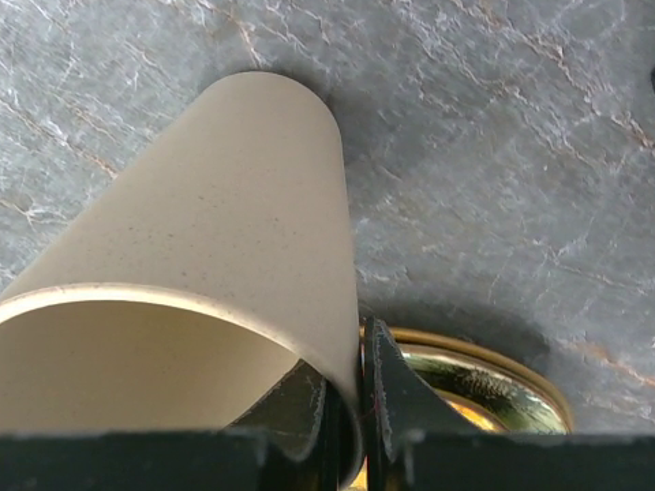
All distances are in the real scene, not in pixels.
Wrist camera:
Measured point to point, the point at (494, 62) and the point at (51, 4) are 158 millimeters apart.
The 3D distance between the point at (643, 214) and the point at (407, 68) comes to 121 millimeters.
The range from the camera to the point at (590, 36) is 180 millimeters.
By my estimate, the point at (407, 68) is 194 millimeters from the camera.
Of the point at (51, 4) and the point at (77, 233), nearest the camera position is the point at (77, 233).
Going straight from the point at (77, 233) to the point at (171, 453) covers 87 millimeters.
